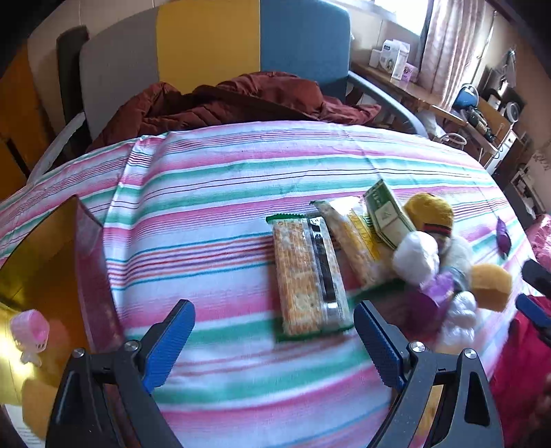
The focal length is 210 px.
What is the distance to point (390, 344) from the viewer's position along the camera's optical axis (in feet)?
0.233

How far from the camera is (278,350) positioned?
0.469 feet

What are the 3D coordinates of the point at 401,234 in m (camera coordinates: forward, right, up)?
(0.163, 0.112, 0.006)

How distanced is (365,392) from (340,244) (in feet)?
0.438

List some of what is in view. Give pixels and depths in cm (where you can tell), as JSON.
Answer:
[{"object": "cracker pack", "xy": [308, 275], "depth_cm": 15.9}, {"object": "chair", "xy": [302, 45]}, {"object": "green-white box", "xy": [385, 213], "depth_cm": 17.6}, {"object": "pink toy", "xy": [29, 332]}, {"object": "gold-lined red box", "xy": [52, 268]}, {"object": "striped cloth", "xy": [224, 206], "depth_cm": 21.0}]

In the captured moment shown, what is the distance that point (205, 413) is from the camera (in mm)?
109

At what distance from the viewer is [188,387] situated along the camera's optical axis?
119 mm

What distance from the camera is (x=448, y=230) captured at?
0.152m

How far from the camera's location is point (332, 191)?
0.774 ft

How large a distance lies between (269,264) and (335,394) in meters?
0.122

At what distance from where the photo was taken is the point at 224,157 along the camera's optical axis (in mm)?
252

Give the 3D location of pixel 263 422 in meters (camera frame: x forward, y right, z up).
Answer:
(0.111, -0.008, -0.130)

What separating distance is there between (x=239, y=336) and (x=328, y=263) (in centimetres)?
8.9

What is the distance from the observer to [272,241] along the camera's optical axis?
0.193 meters

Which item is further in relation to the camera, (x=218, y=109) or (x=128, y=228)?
(x=218, y=109)

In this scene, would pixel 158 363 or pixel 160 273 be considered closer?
pixel 158 363

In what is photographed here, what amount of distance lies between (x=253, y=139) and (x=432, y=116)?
0.994 meters

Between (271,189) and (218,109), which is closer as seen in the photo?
(271,189)
